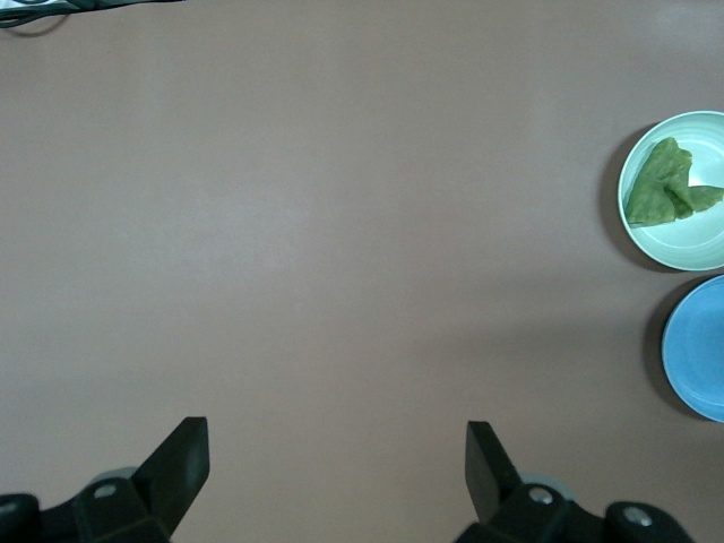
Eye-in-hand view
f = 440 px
1. I'm checking: the spot at pixel (x=69, y=251) further than 1 m from the camera?
nope
2. What is the depth value of the spot at pixel (x=503, y=216)? Report lengths in meters. A rough figure will do. Number only.
0.58
3. In this photo, does the spot at pixel (x=505, y=263) lie less than 1 m from the point the shot was taken from?
yep
4. The spot at pixel (x=578, y=36) is how far from the camera? Report lengths in meters. A rough figure will do. Number only.
0.57
5. Work out how far the spot at pixel (x=442, y=75) is from the camera's viewpoint. Report lengths in meters. A rough figure will do. Number only.
0.57
6. How far off is the spot at pixel (x=214, y=134) from whoever took this picture? Report lengths in meters. A rough figure will do. Number only.
0.59
7. How far off is the spot at pixel (x=565, y=273) from whoever took this picture? Report lengths in meters. A rough figure will do. Number only.
0.58
